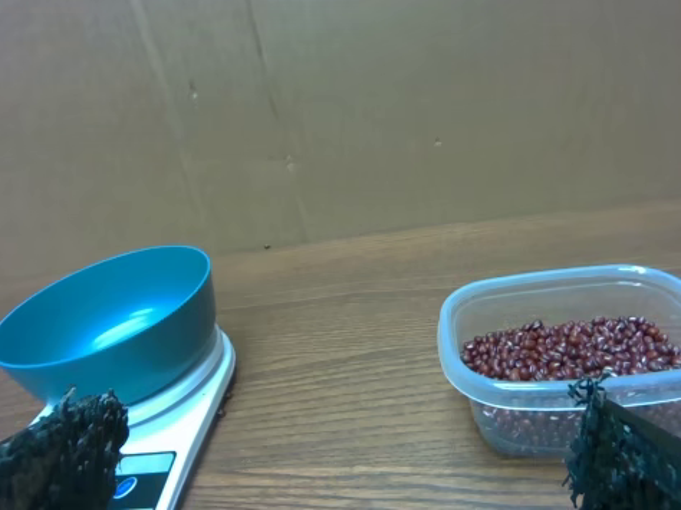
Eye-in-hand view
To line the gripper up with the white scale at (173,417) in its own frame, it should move 136 mm left and 185 mm down.
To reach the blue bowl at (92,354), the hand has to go left.
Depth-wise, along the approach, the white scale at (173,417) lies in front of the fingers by 188 mm.
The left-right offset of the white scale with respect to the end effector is 136 mm left.
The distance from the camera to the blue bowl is 296 mm.
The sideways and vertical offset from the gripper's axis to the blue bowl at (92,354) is 169 mm left and 113 mm down.
